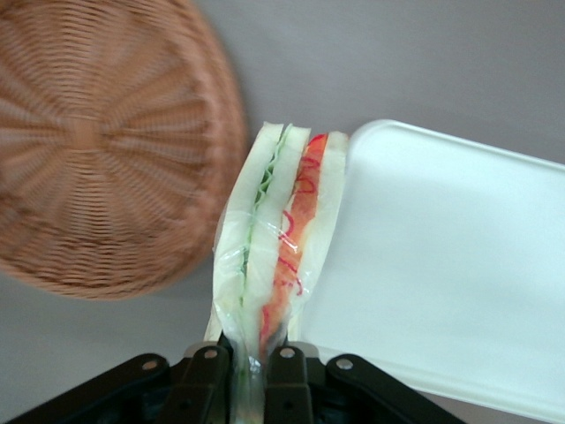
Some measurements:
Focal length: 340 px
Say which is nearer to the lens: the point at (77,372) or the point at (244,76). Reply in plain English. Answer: Looks like the point at (244,76).
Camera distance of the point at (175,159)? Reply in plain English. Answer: Looks like 30.9 centimeters.
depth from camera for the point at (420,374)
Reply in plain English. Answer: Close to 38.1 centimeters.
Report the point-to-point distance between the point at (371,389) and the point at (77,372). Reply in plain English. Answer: roughly 44.4 centimeters
